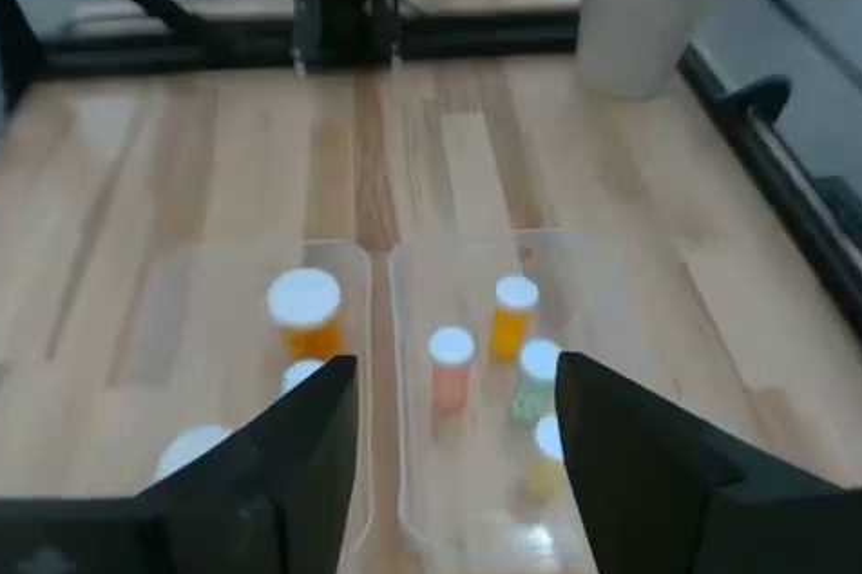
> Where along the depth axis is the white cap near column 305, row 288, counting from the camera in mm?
~360 millimeters
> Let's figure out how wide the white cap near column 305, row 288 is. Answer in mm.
~44 millimeters
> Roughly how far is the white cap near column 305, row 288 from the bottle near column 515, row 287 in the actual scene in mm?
~130 millimeters
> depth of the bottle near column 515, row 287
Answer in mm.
~364 millimeters
